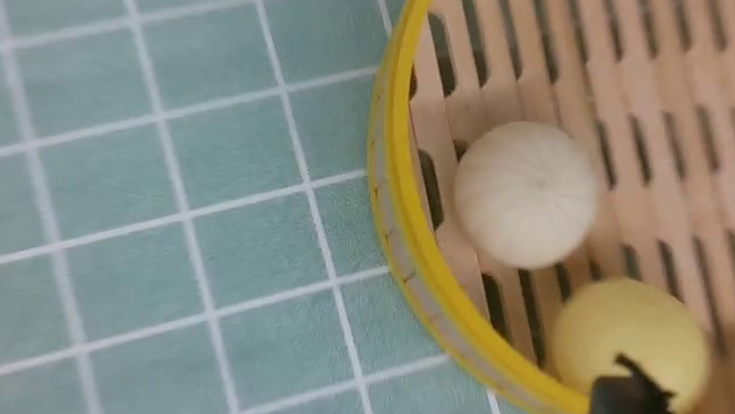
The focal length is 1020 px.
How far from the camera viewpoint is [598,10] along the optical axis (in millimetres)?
382

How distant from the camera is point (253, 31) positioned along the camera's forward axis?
1.316 ft

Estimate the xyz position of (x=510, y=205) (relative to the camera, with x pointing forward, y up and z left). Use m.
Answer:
(0.342, 0.000, -0.048)

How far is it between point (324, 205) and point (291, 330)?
49mm

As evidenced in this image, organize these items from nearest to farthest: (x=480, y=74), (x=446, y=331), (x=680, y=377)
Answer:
(x=680, y=377), (x=446, y=331), (x=480, y=74)

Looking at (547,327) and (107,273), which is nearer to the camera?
(547,327)

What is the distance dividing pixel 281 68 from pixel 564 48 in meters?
0.110

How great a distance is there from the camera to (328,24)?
40.5cm

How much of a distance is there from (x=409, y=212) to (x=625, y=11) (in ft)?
0.410

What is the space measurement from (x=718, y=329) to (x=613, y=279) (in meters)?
0.060

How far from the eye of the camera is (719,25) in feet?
1.291

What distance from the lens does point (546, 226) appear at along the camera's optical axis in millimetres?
340

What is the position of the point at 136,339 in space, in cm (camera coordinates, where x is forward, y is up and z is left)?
(38.3, -4.9, 8.5)

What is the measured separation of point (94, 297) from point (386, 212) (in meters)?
0.113

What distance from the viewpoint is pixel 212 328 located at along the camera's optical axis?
0.386 m

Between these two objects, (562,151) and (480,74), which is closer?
(562,151)

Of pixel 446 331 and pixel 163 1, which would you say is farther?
pixel 163 1

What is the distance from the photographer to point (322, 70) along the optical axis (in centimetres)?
40.2

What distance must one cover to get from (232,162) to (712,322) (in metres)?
0.189

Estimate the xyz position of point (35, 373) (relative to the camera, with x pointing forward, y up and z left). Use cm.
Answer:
(37.8, -6.0, 12.0)

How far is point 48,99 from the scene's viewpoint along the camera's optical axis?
0.390m

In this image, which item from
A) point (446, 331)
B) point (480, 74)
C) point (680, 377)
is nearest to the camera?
point (680, 377)

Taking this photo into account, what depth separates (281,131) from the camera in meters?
0.398
